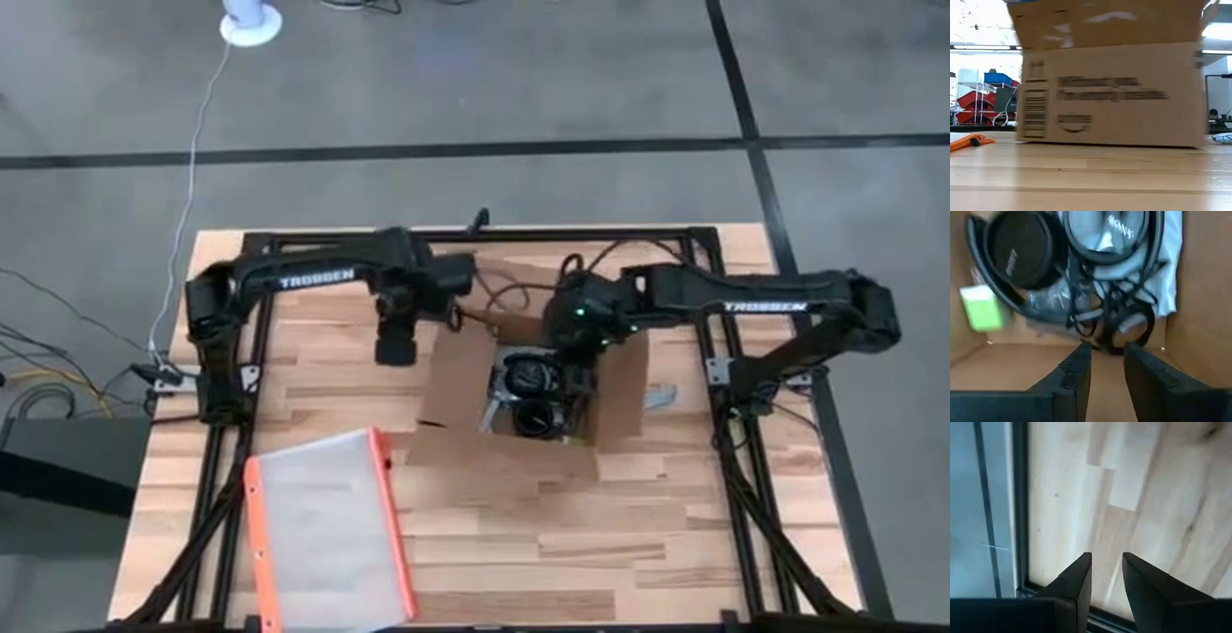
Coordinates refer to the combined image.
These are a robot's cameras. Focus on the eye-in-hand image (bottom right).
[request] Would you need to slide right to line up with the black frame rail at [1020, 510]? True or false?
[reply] false
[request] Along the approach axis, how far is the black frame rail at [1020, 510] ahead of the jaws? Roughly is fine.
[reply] 23 cm
